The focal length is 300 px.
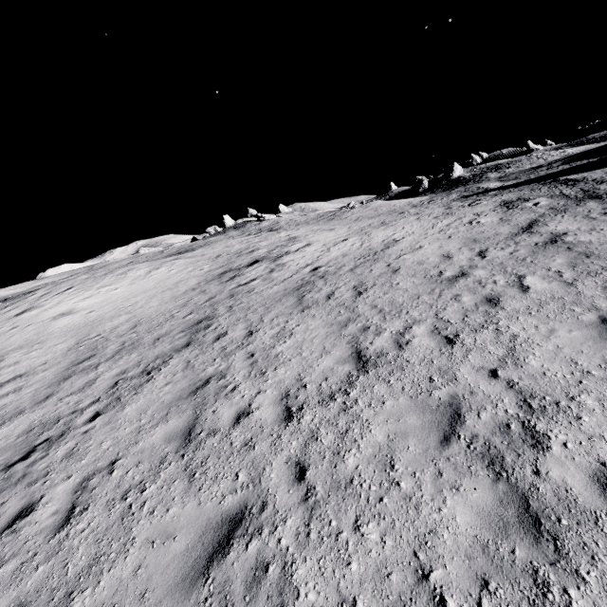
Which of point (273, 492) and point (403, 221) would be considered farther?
point (403, 221)

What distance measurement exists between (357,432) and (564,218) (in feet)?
46.5

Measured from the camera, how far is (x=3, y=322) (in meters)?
15.0

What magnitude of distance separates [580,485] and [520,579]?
155cm

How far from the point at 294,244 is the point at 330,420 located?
690 inches

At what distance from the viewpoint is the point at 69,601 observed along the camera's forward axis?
403cm

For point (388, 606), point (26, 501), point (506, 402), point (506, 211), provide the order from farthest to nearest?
point (506, 211)
point (26, 501)
point (506, 402)
point (388, 606)

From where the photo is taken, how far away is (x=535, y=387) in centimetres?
543

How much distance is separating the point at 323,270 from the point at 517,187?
788 inches

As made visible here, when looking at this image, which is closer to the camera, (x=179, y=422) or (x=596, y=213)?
(x=179, y=422)

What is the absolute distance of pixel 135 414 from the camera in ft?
24.1

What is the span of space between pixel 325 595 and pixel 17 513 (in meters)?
5.84

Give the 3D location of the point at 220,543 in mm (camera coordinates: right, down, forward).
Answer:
(-1161, 3364, 4246)

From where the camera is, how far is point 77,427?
743 centimetres

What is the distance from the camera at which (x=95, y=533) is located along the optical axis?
4.82 meters

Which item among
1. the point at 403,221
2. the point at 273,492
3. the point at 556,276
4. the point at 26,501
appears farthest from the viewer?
the point at 403,221

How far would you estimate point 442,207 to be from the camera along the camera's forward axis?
23.3m

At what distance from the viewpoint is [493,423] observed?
4.97 meters

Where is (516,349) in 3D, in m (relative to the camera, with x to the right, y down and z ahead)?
(4.49, 0.97, 6.41)

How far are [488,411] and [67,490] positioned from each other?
783cm

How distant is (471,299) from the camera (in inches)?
340

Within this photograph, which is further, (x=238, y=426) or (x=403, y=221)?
(x=403, y=221)

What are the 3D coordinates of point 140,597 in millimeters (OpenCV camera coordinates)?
(-2080, 3766, 3881)
